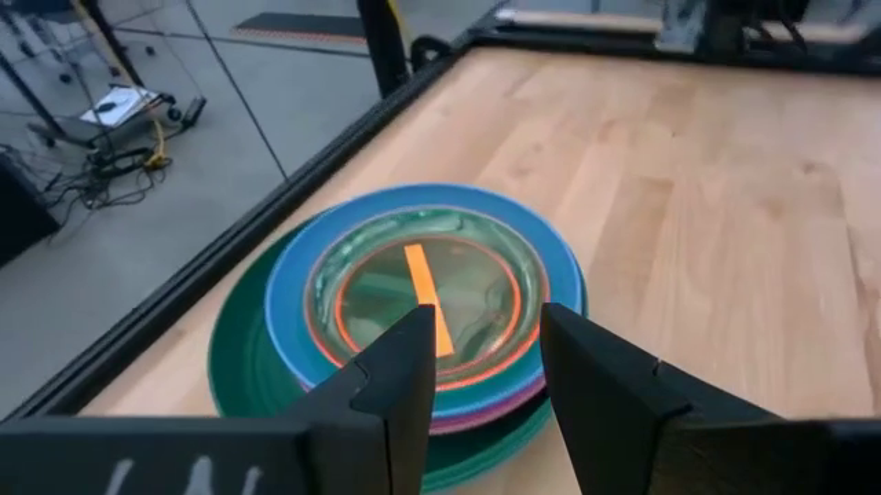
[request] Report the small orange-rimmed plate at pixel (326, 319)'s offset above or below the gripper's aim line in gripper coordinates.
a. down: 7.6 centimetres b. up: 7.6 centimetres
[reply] a
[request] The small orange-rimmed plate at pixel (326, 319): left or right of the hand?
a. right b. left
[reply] b
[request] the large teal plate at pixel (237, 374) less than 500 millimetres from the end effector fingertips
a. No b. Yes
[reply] b
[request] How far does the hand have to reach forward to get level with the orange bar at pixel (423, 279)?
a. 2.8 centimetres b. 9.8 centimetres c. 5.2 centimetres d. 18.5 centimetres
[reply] d
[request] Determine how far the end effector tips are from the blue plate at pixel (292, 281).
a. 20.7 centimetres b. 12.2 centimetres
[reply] a
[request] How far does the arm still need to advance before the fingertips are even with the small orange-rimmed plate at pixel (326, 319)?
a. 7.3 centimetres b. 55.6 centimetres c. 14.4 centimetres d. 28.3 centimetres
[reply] c
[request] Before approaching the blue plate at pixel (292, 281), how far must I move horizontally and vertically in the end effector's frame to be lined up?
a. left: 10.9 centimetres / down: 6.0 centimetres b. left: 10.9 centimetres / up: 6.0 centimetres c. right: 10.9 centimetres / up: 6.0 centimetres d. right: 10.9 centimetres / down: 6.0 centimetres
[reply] a
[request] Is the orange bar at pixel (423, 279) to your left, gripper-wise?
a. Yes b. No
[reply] a
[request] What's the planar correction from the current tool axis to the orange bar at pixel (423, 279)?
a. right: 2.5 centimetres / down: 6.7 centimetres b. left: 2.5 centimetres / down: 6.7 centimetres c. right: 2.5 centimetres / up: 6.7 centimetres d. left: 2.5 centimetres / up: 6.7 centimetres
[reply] b
